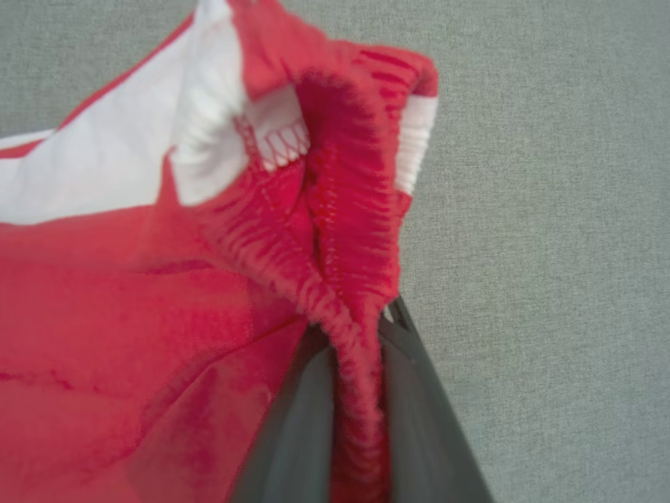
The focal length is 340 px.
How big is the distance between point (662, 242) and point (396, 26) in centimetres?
21.3

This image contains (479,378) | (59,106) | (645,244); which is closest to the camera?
(59,106)

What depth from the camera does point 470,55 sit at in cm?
19.0

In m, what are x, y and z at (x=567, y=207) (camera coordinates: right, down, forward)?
(0.135, -0.025, 0.193)

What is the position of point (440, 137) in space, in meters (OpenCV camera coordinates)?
(0.056, -0.061, 0.181)

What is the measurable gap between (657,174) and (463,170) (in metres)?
0.145

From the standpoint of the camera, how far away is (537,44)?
0.201m

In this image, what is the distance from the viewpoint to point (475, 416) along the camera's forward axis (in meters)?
0.175

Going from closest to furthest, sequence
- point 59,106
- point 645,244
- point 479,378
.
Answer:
point 59,106 < point 479,378 < point 645,244

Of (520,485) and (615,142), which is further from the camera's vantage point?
(615,142)

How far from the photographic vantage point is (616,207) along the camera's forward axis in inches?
7.91

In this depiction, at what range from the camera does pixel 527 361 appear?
7.16 inches

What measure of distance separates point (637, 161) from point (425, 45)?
15.5 centimetres

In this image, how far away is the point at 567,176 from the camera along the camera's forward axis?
19.5cm

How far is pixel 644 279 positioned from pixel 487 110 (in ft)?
0.473

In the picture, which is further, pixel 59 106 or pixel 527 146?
pixel 527 146

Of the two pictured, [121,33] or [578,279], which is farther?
[578,279]

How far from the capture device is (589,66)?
207 millimetres

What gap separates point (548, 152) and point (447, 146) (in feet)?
0.214

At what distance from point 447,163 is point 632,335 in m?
0.156

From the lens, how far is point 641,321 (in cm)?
19.9

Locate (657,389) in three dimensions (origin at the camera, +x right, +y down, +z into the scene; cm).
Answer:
(20.0, 8.6, 20.0)

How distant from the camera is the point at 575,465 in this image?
187 millimetres
